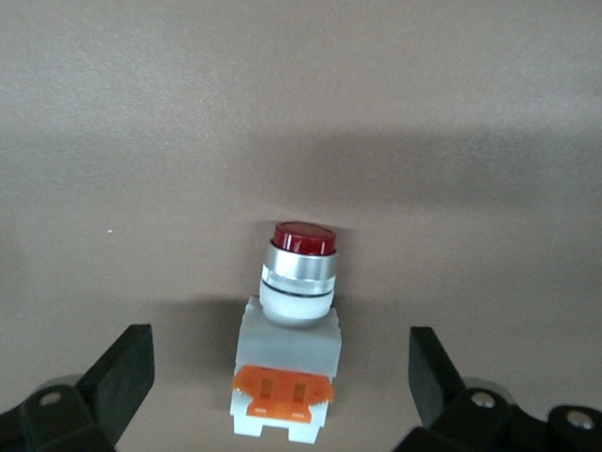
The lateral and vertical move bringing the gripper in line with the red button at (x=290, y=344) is 0.4cm to the right and 0.6cm up.
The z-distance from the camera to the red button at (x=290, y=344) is 15.6cm.
